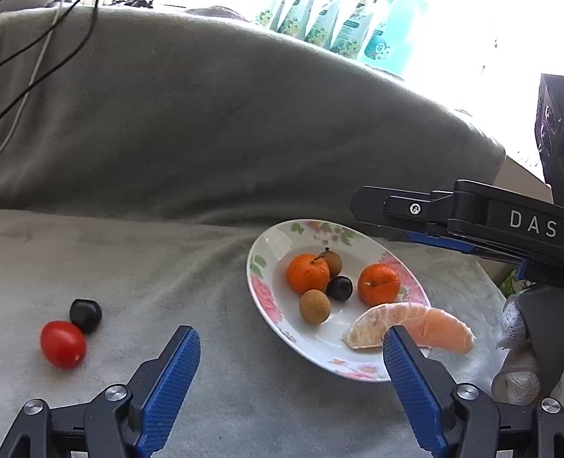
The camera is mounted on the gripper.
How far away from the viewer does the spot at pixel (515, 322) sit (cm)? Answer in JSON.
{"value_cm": 12.5}

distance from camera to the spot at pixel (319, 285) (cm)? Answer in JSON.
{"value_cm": 25.9}

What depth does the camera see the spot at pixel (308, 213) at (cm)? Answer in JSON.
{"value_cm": 37.3}

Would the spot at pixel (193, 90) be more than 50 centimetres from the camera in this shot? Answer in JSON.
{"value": false}

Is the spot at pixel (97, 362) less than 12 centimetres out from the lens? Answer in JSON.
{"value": false}

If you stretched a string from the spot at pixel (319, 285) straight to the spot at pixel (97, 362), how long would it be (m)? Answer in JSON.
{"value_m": 0.185}

